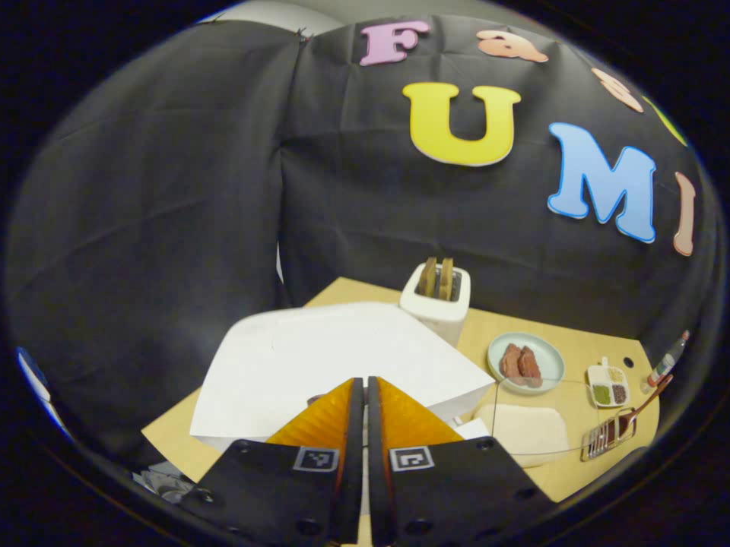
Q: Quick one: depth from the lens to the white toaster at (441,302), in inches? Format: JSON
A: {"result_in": 17}
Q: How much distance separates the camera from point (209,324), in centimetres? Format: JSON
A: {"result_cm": 75}
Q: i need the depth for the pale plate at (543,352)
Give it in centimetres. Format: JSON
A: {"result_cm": 48}
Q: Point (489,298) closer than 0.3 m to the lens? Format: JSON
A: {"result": false}
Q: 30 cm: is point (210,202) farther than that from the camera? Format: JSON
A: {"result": true}
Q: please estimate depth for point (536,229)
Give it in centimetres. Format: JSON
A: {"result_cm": 52}
